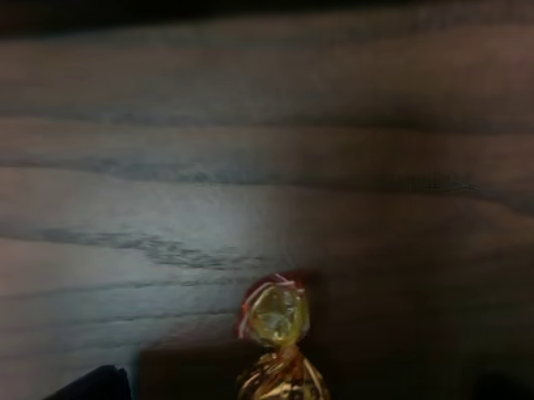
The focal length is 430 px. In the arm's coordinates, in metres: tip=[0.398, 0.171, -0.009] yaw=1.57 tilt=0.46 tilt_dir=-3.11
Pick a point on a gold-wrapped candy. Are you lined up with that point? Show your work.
Gold-wrapped candy: at (279, 379)
Going straight down, the gripper lands at: (306, 370)
Error right in the image ≈ -0.006 m
Error up in the image ≈ -0.001 m
Image right, in the arm's axes = (cos(yaw), sin(yaw)) = (cos(1.57), sin(1.57)) = (0.001, 1.000)
Image up, in the arm's axes = (-sin(yaw), cos(yaw)) = (-1.000, 0.001)
Move = error right · image right + error up · image up = -0.006 · (0.001, 1.000) + (-0.001) · (-1.000, 0.001) = (0.001, -0.006) m
Goal = tip + move = (0.398, 0.171) + (0.001, -0.006) = (0.399, 0.165) m
Length of the move = √(0.001² + (-0.006)²) = 0.006 m
Lined up (within 0.02 m)? 0.006 < 0.02, so yes
